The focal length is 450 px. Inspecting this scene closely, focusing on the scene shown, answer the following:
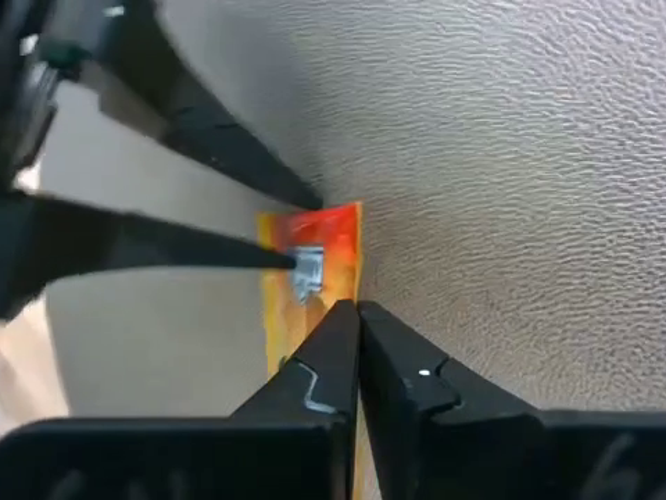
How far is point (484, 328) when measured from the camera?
0.408 feet

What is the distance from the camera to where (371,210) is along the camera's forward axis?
0.14 m

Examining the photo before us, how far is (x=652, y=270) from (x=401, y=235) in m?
0.06

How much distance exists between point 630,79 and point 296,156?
3.75 inches

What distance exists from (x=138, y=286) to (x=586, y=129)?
185 mm

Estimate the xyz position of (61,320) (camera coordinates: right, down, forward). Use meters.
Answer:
(-0.150, 0.039, 0.244)

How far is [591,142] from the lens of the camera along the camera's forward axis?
4.27 inches

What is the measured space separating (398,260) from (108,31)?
0.312 feet

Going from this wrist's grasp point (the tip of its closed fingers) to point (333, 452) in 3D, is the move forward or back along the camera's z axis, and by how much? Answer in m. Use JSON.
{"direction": "back", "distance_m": 0.075}

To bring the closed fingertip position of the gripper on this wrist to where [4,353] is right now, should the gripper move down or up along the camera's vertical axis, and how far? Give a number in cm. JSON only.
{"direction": "down", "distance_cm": 4.9}

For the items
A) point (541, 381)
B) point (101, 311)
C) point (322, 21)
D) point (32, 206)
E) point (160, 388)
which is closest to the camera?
point (32, 206)

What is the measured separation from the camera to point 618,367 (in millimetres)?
108

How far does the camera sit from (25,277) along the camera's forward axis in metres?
0.10

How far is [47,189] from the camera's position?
24.2 centimetres

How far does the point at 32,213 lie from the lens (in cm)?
9.7

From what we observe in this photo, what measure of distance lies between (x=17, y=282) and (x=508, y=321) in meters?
0.12

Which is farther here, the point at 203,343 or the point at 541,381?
the point at 203,343

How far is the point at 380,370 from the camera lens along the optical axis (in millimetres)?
83

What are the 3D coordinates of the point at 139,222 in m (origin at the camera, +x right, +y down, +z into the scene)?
(-0.051, -0.007, 0.118)

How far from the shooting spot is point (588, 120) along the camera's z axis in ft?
0.36

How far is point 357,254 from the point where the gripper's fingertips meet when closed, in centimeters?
2.6

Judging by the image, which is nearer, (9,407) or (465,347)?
(465,347)

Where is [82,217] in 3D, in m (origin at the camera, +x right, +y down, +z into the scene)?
(-0.060, -0.008, 0.107)

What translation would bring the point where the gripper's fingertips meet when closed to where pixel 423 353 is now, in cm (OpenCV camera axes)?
(0.8, 0.0, -3.2)

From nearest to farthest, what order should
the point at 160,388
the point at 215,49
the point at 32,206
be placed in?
1. the point at 32,206
2. the point at 215,49
3. the point at 160,388

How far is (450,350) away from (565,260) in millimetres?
39
